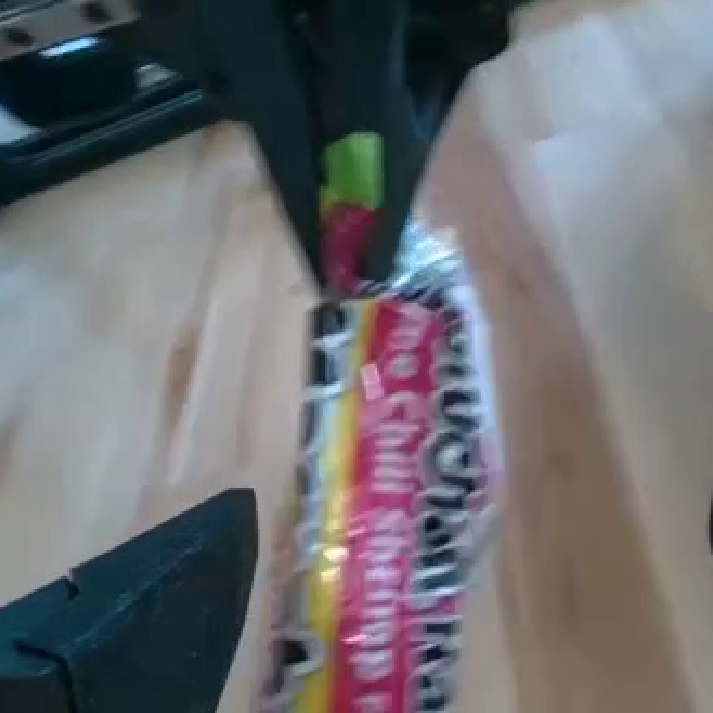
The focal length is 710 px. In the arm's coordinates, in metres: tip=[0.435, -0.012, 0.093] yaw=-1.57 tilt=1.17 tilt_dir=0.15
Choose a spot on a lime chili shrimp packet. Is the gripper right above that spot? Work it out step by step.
Lime chili shrimp packet: at (397, 451)
Going straight down, the gripper lands at: (492, 515)
Offset right in the image ≈ -0.011 m
Offset up in the image ≈ 0.005 m
Image right, in the arm's axes = (cos(yaw), sin(yaw)) = (cos(-1.57), sin(-1.57)) = (0.001, -1.000)
Image up, in the arm's axes = (-sin(yaw), cos(yaw)) = (1.000, 0.001)
Move = offset right × image right + offset up × image up = -0.011 × (0.001, -1.000) + 0.005 × (1.000, 0.001) = (0.005, 0.011) m
Goal = tip + move = (0.435, -0.012) + (0.005, 0.011) = (0.440, -0.001) m
Length of the move = √(0.005² + 0.011²) = 0.012 m
Lined up (within 0.02 m)? 0.012 < 0.02, so yes
